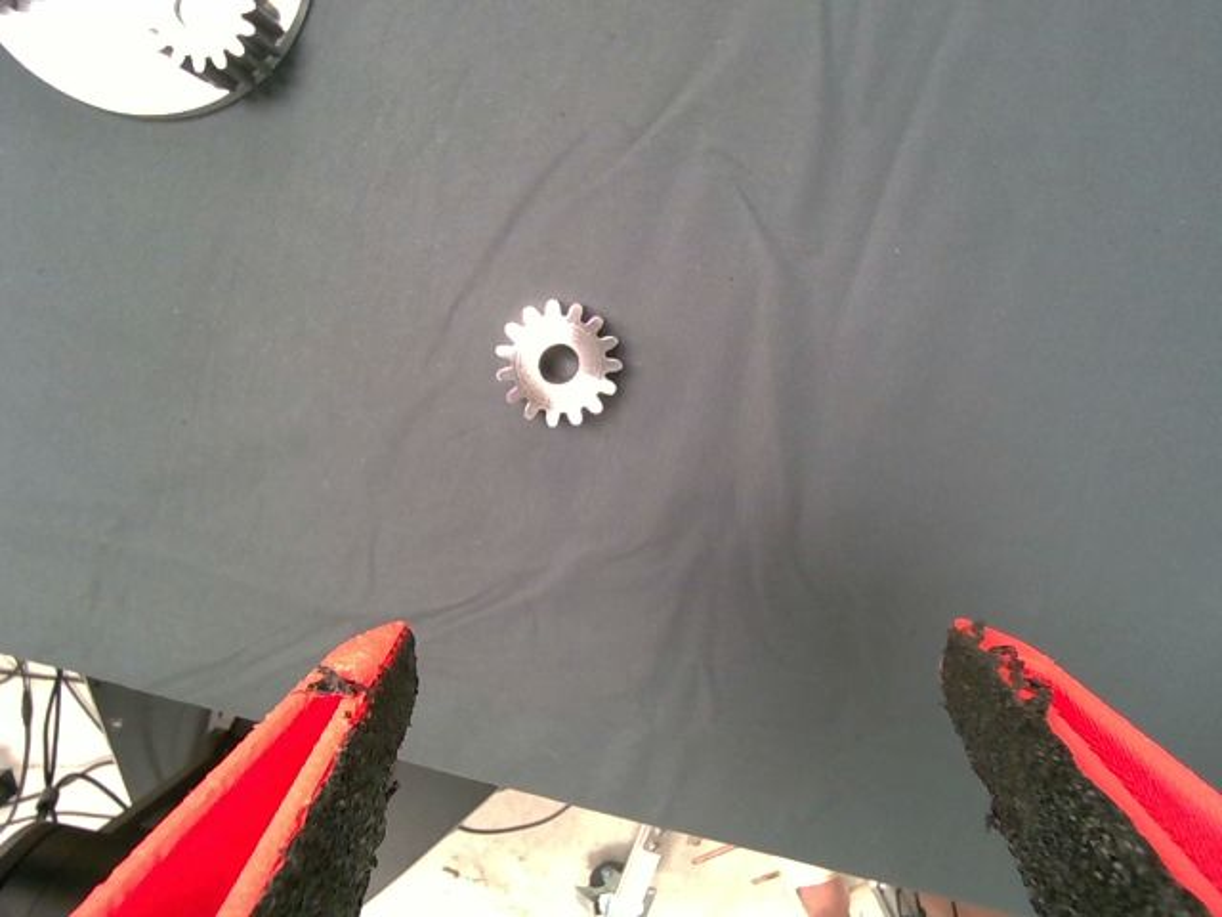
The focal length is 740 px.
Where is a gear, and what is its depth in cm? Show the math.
Location: (548, 333)
Edge pixels: (514, 323), (603, 404)
Span in the image = √((603 − 514)² + (404 − 323)²) = 120 px
True span ≈ 4.8 cm
Distance from the camera = focal length × true span / span in the image = 740 × 4.8 / 120 = 29.6 cm
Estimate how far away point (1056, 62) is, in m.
0.311
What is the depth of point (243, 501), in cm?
32.9
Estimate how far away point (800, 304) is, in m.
0.325
